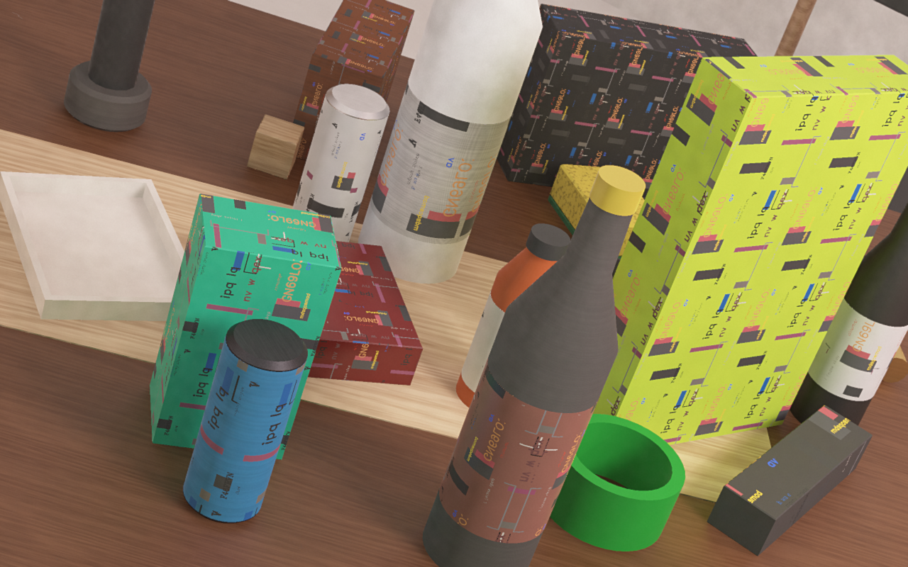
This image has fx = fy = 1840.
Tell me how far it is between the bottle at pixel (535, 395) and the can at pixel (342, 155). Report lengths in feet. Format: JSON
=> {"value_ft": 1.3}
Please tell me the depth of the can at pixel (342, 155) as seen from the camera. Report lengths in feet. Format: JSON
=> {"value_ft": 4.8}
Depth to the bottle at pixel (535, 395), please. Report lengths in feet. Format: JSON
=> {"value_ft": 3.8}
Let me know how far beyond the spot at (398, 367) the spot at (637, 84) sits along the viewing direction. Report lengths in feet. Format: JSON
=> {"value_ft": 1.0}
